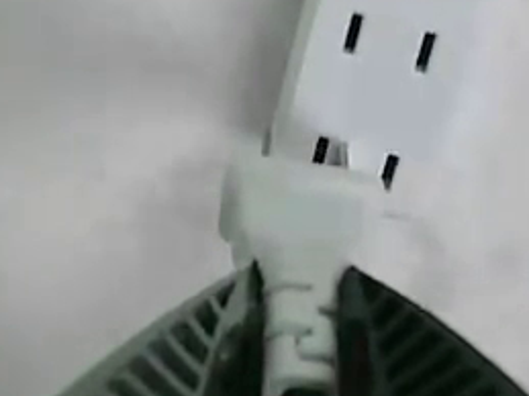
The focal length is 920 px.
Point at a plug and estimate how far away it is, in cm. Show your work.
Location: (382, 56)
Endpoints: (305, 0), (475, 52)
Size in pixels = √((475 - 305)² + (52 - 0)²) = 178 px
Actual size ≈ 3.2 cm
Distance = focal length × actual size / size in pixels = 920 × 3.2 / 178 = 16.5 cm
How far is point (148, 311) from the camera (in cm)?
18.6
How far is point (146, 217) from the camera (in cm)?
17.8
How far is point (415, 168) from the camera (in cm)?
17.3
